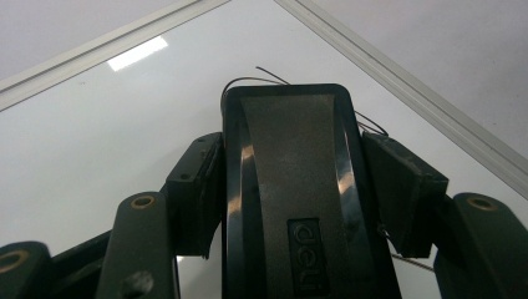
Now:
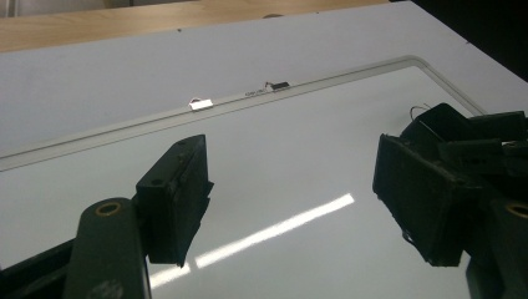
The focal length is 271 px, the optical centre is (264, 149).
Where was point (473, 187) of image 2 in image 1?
on the gripper
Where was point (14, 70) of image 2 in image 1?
out of view
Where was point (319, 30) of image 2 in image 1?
out of view
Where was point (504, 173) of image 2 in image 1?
moved
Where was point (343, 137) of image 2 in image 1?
[62, 200]
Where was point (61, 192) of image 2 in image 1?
out of view
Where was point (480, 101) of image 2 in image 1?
[384, 26]
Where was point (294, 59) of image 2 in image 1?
[30, 35]
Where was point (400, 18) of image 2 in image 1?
out of view
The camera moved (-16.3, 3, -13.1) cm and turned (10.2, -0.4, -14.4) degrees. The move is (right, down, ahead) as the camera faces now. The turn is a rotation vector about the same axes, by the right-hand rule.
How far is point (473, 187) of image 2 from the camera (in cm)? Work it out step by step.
Same point in image 1: it moves with the camera, so can't triangulate
Depth: about 6.8 cm
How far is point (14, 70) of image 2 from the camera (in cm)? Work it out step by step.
Same point in image 1: out of view, so can't triangulate
Depth: about 24.6 cm
